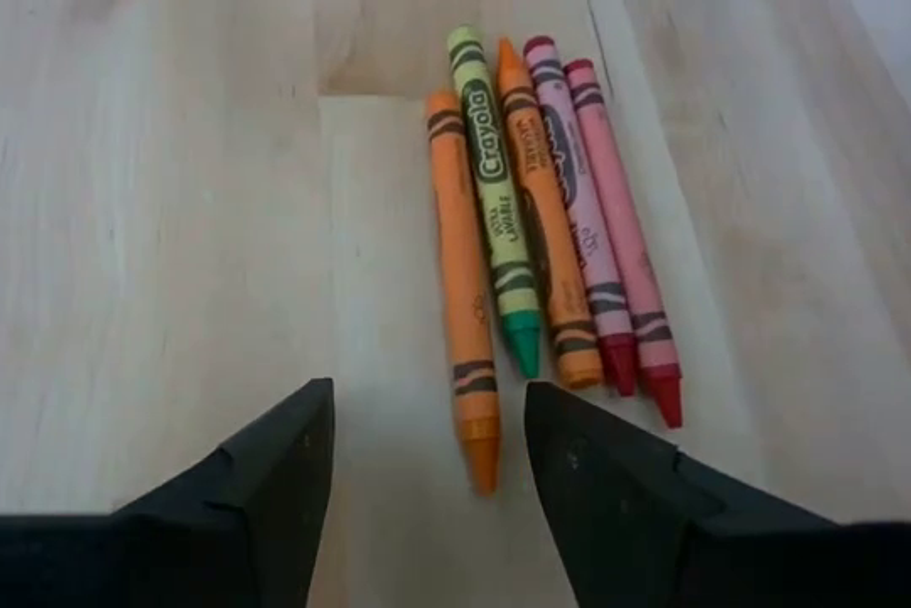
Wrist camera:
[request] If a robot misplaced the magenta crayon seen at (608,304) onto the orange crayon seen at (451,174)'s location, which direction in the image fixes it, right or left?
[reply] right
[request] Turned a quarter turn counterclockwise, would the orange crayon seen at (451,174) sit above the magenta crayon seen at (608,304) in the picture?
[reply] no
